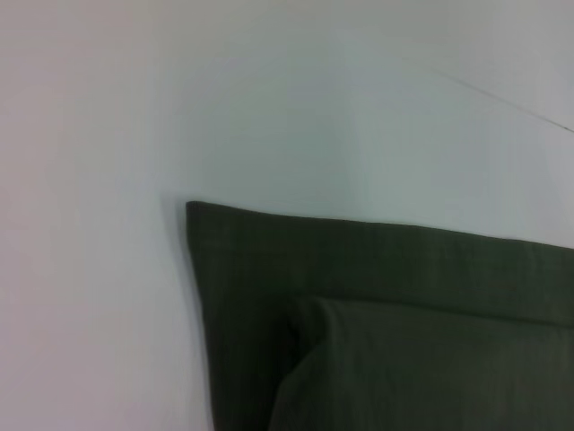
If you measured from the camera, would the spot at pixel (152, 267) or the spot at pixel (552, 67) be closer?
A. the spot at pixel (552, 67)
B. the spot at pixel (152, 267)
B.
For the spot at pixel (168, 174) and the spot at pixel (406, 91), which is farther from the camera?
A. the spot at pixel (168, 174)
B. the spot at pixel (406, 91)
B.
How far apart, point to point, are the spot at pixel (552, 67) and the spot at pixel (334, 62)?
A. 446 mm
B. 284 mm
B.
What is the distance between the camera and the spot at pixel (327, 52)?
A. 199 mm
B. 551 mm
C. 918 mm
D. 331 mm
D.
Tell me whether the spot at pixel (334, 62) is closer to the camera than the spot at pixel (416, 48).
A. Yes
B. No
A.
